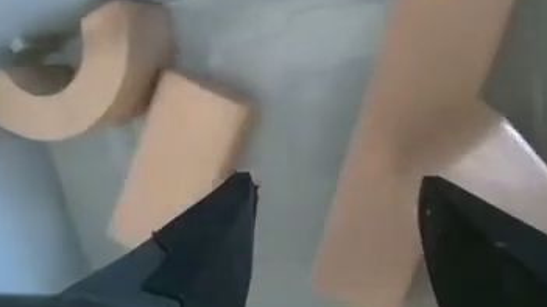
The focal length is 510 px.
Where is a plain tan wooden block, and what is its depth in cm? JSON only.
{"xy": [42, 103], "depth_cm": 15.9}
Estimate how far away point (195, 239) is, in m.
0.07
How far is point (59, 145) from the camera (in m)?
0.19
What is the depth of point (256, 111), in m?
0.17
